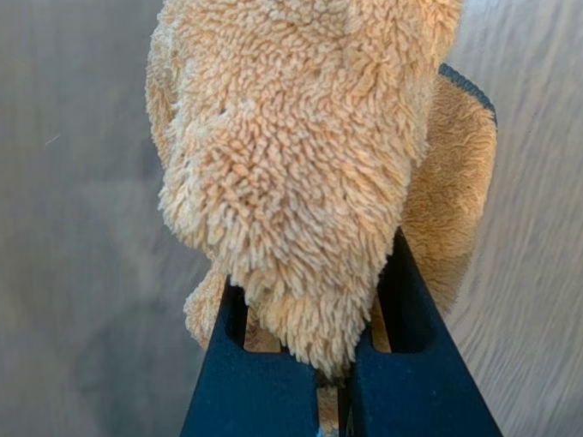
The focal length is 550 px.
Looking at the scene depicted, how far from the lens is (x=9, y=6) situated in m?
0.299

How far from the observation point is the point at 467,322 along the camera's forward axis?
0.420 meters

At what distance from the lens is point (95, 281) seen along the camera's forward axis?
38.5 centimetres

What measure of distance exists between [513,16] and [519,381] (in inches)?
11.22

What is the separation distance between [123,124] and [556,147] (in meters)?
0.275

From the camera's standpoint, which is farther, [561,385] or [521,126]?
[561,385]

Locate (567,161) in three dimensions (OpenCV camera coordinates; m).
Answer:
(0.178, -0.038, 0.364)

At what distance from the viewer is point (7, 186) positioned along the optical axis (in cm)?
34.8

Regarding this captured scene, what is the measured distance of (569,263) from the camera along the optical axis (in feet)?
1.316

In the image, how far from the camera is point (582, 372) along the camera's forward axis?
17.70 inches

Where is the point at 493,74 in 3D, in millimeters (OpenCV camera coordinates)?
(121, -87, 334)

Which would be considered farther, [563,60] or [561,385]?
[561,385]

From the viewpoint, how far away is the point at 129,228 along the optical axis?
1.205 feet

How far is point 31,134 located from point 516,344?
37.8 centimetres

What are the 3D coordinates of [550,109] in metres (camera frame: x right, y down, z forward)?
(0.160, -0.068, 0.347)

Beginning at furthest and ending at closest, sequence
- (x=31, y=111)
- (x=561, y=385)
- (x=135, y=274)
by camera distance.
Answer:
(x=561, y=385) → (x=135, y=274) → (x=31, y=111)

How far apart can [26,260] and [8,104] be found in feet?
0.366

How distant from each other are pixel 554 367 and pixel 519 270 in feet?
0.336

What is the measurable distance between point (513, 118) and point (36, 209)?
0.312 meters

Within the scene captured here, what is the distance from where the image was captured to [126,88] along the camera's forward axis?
1.063ft

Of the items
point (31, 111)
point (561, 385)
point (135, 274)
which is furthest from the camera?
point (561, 385)

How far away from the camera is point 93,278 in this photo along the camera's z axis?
0.384m

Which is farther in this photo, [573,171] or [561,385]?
[561,385]
